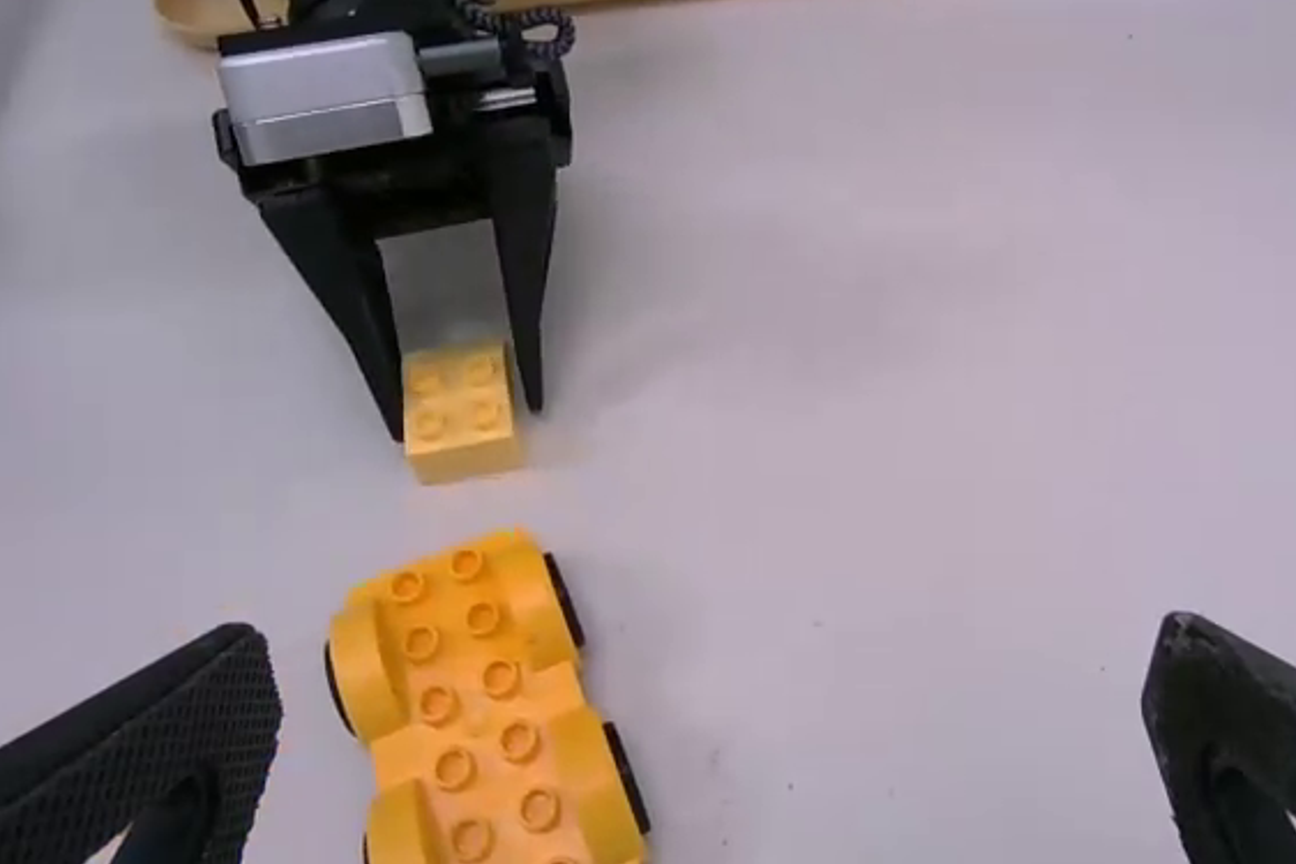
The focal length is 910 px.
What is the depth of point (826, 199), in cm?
34.8
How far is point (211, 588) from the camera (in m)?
0.26
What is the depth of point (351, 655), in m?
0.21
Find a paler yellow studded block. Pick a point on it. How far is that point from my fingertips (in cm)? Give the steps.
Where the fingertips would meet: at (708, 671), depth ≈ 9.5 cm
Paler yellow studded block: at (460, 434), depth ≈ 26.6 cm
Ahead = object depth - fingertip depth = 26.6 - 9.5 = 17.1 cm
Right of the fingertips ≈ -7.2 cm
Down from the fingertips ≈ -0.7 cm
Distance = sqrt(ahead^2 + right^2 + down^2) = sqrt(17.1^2 + (-7.2)^2 + (-0.7)^2) = 18.6 cm
